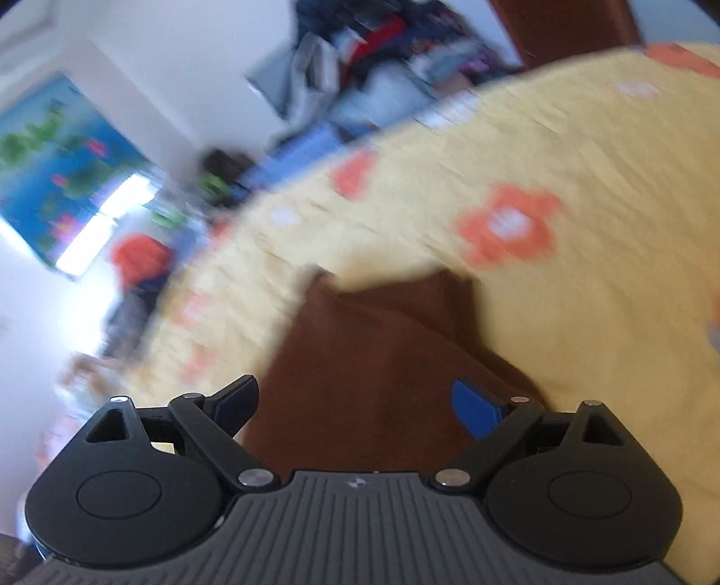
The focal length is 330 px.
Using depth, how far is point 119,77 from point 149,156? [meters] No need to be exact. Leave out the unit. 0.98
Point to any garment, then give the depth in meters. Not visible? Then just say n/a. 383,369, 0.23 meters
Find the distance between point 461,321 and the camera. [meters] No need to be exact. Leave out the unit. 0.21
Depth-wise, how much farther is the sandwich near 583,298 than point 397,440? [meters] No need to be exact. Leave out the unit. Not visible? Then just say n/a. n/a
